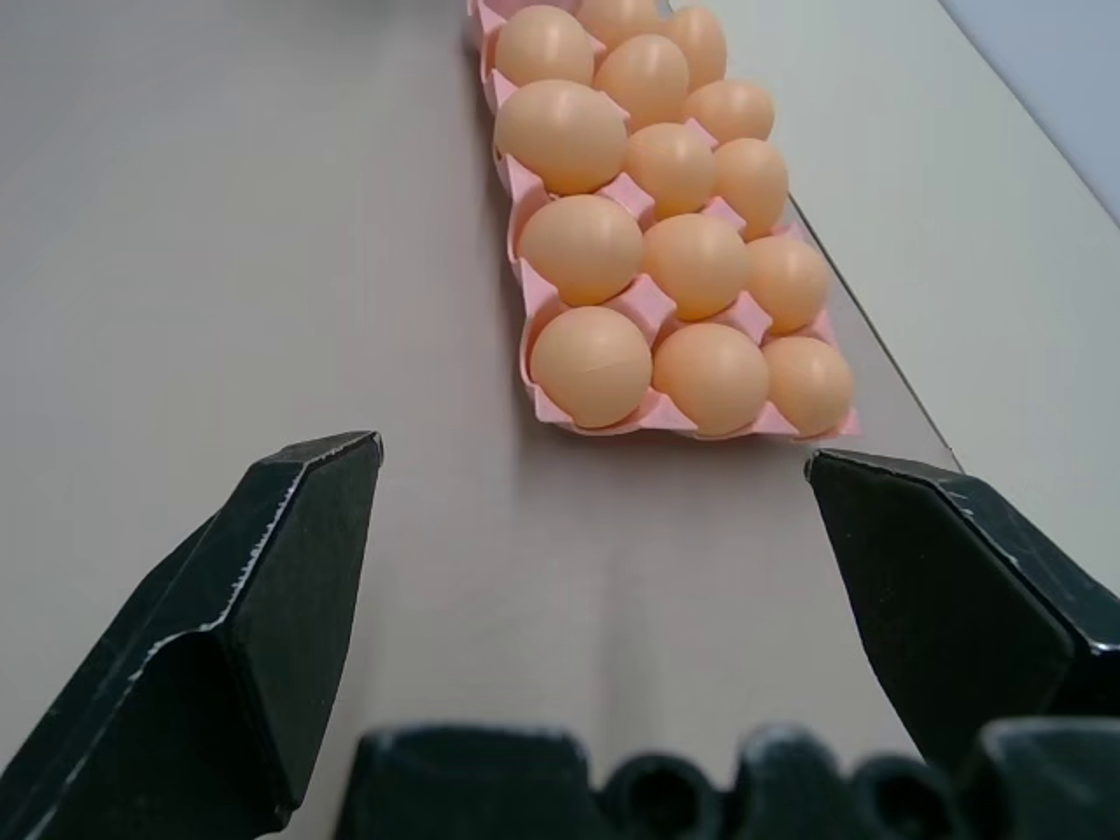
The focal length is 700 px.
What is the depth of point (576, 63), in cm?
27.3
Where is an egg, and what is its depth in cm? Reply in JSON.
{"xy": [588, 359], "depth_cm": 20.8}
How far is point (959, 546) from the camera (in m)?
0.069
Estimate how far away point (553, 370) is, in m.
0.211
